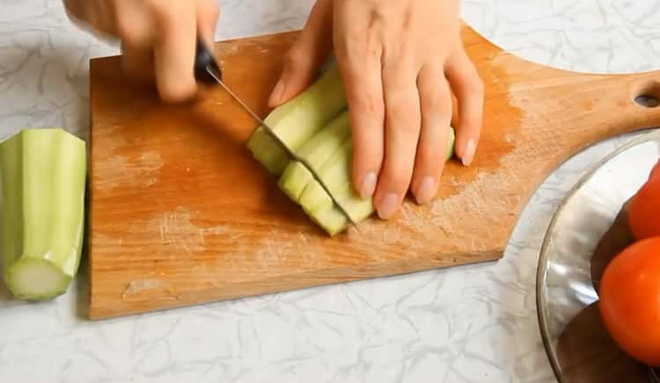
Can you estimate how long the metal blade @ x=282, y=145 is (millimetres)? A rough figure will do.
around 116 millimeters
